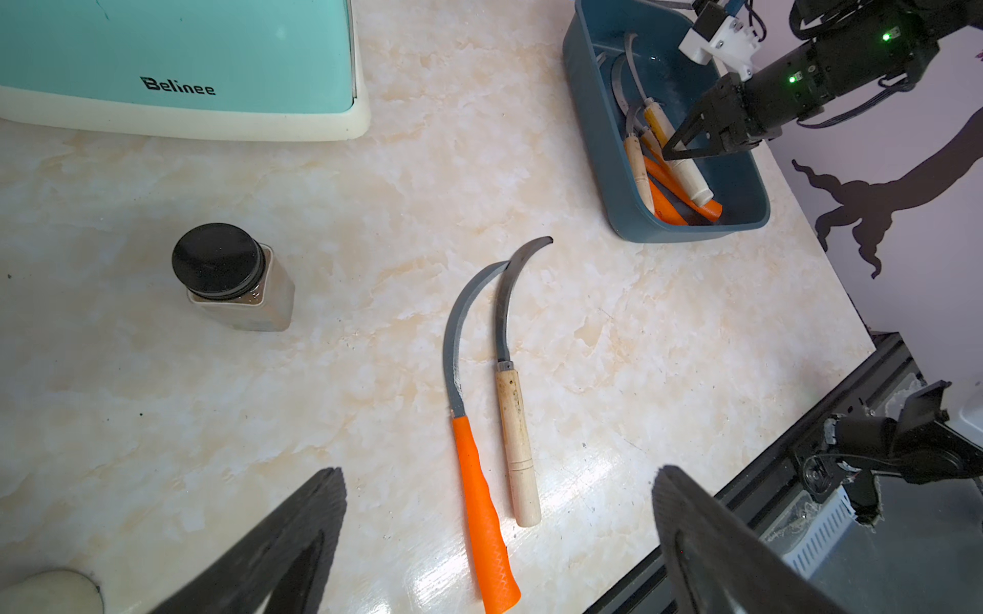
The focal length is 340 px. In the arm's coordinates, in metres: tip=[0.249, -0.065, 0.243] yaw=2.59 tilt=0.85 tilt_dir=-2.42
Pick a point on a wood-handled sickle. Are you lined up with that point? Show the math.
Wood-handled sickle: at (507, 376)
Going straight down, the gripper lands at: (413, 443)
Offset right in the picture: about 0.083 m
Offset up in the picture: about 0.056 m
Picture right, in the arm's axes = (cos(yaw), sin(yaw)) = (cos(2.59), sin(2.59)) = (-0.852, 0.524)
Picture up, in the arm's axes = (-sin(yaw), cos(yaw)) = (-0.524, -0.852)
Move = offset right * picture right + offset up * picture up = 0.083 * (-0.852, 0.524) + 0.056 * (-0.524, -0.852) = (-0.100, -0.004) m
Goal = tip + move = (0.249, -0.065) + (-0.100, -0.004) = (0.149, -0.069) m
Length of the move = sqrt((-0.100)^2 + (-0.004)^2) = 0.100 m
Lined up (within 0.02 m)? 0.100 >= 0.02, so no
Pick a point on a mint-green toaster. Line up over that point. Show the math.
Mint-green toaster: at (192, 69)
Going straight down, the gripper lands at: (413, 443)
Offset right in the picture: about -0.185 m
Offset up in the picture: about 0.247 m
Picture right, in the arm's axes = (cos(yaw), sin(yaw)) = (cos(2.59), sin(2.59)) = (-0.852, 0.524)
Picture up, in the arm's axes = (-sin(yaw), cos(yaw)) = (-0.524, -0.852)
Move = offset right * picture right + offset up * picture up = -0.185 * (-0.852, 0.524) + 0.247 * (-0.524, -0.852) = (0.028, -0.307) m
Goal = tip + move = (0.249, -0.065) + (0.028, -0.307) = (0.277, -0.372) m
Length of the move = sqrt(0.028^2 + (-0.307)^2) = 0.308 m
Lined up before moving (within 0.02 m)? 0.308 >= 0.02, so no
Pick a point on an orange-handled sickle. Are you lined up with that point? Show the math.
Orange-handled sickle: at (493, 570)
Going straight down, the gripper lands at: (413, 443)
Offset right in the picture: about 0.068 m
Offset up in the picture: about -0.090 m
Picture right, in the arm's axes = (cos(yaw), sin(yaw)) = (cos(2.59), sin(2.59)) = (-0.852, 0.524)
Picture up, in the arm's axes = (-sin(yaw), cos(yaw)) = (-0.524, -0.852)
Move = offset right * picture right + offset up * picture up = 0.068 * (-0.852, 0.524) + (-0.090) * (-0.524, -0.852) = (-0.011, 0.112) m
Goal = tip + move = (0.249, -0.065) + (-0.011, 0.112) = (0.238, 0.047) m
Length of the move = sqrt((-0.011)^2 + 0.112^2) = 0.113 m
Lined up (within 0.02 m)? 0.113 >= 0.02, so no
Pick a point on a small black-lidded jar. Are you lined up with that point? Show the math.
Small black-lidded jar: at (230, 271)
Going straight down, the gripper lands at: (413, 443)
Offset right in the picture: about -0.121 m
Offset up in the picture: about 0.094 m
Picture right, in the arm's axes = (cos(yaw), sin(yaw)) = (cos(2.59), sin(2.59)) = (-0.852, 0.524)
Picture up, in the arm's axes = (-sin(yaw), cos(yaw)) = (-0.524, -0.852)
Move = offset right * picture right + offset up * picture up = -0.121 * (-0.852, 0.524) + 0.094 * (-0.524, -0.852) = (0.054, -0.143) m
Goal = tip + move = (0.249, -0.065) + (0.054, -0.143) = (0.303, -0.208) m
Length of the move = sqrt(0.054^2 + (-0.143)^2) = 0.153 m
Lined up (within 0.02 m)? 0.153 >= 0.02, so no
